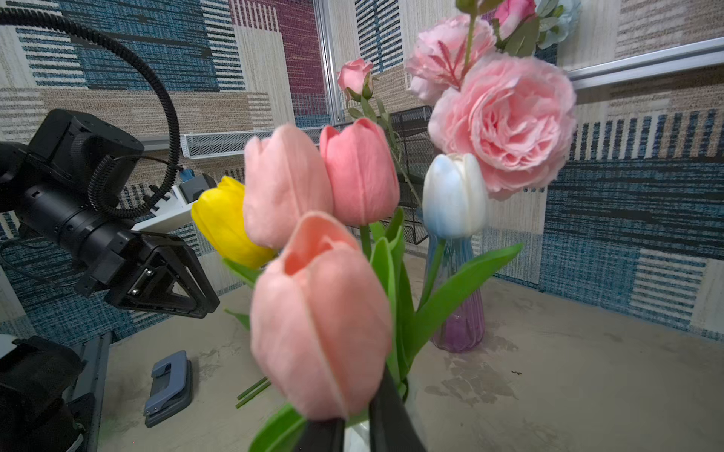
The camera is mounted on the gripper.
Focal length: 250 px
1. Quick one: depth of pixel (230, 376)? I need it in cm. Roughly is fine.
44 cm
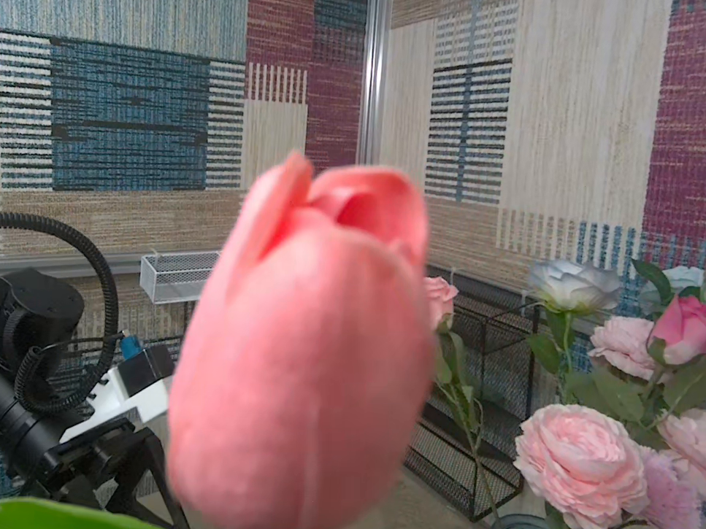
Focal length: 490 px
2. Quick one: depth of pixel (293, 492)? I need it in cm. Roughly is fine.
7 cm
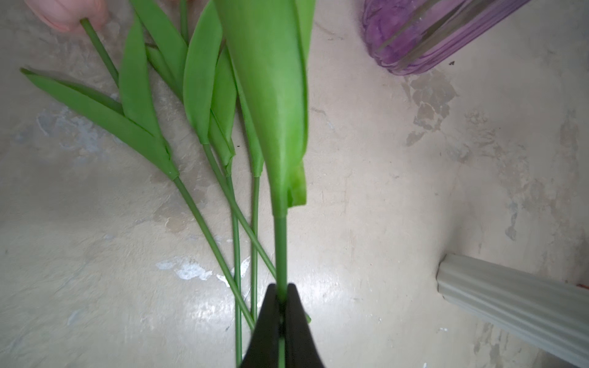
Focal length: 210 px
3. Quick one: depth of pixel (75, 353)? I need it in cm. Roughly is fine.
14 cm
